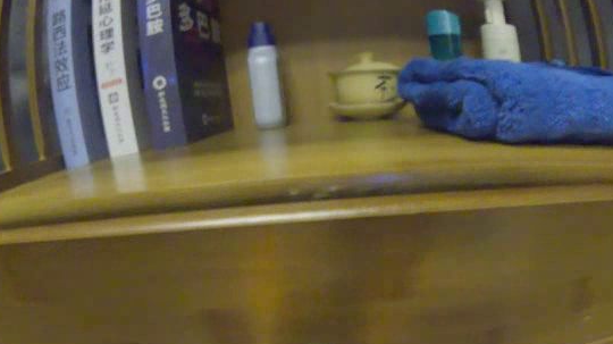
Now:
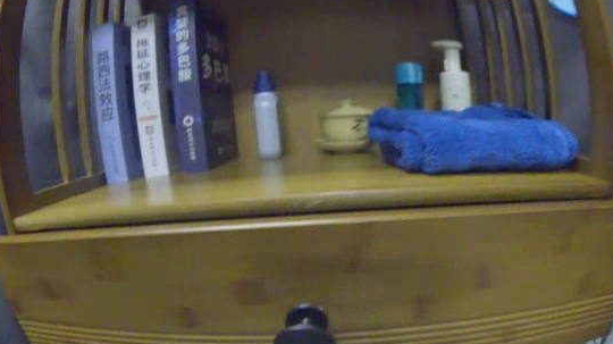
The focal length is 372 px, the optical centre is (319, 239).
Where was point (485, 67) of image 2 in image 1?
[535, 23]
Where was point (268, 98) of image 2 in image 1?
[265, 53]
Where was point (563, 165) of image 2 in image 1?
out of view
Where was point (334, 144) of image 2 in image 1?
[352, 108]
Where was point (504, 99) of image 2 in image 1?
[566, 58]
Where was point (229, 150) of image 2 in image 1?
[219, 120]
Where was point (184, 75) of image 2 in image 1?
[154, 27]
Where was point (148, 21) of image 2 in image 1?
out of view
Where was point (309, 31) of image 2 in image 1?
out of view
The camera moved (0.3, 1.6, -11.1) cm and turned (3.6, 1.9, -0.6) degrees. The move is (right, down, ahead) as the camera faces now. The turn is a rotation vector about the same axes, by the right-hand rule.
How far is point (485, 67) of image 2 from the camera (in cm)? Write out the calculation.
Same point in image 1: (535, 23)
Lens distortion: too large to triangulate
Estimated depth ≈ 43.4 cm
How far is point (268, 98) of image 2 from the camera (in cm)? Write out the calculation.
Same point in image 1: (265, 53)
Lens distortion: too large to triangulate
Estimated depth ≈ 45.9 cm
